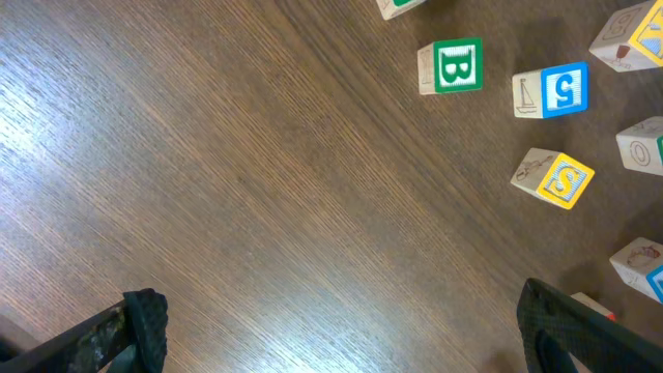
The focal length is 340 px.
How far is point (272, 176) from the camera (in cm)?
24.1
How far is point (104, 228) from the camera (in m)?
0.243
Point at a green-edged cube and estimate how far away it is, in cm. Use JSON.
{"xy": [452, 57], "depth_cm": 20.1}
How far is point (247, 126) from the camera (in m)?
0.232
